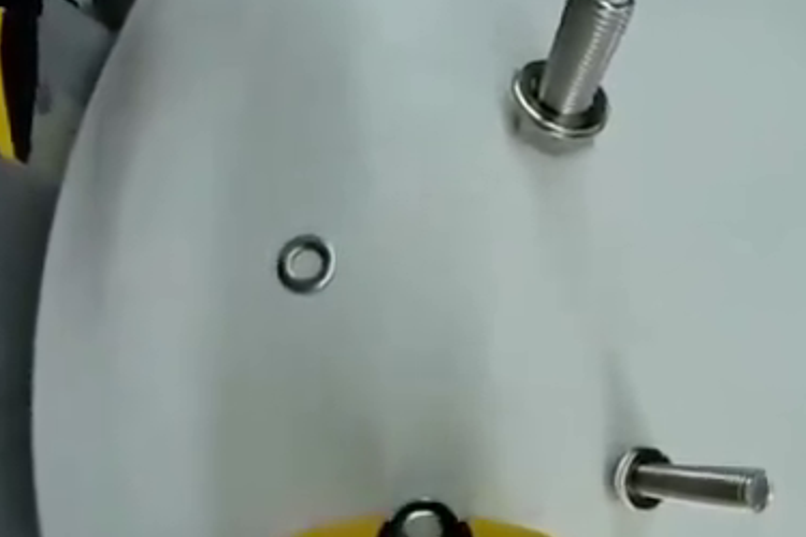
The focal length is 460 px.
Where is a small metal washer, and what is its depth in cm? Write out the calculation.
Position in the image: (299, 282)
Opposite edges: (278, 264), (334, 264)
Size in the image = 334 - 278 = 56 px
True size ~ 1.9 cm
Depth = focal length * true size / size in the image = 460 * 1.9 / 56 = 15.6 cm
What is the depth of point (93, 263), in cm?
14.7
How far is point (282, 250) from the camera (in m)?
0.145
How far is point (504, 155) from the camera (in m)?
0.153
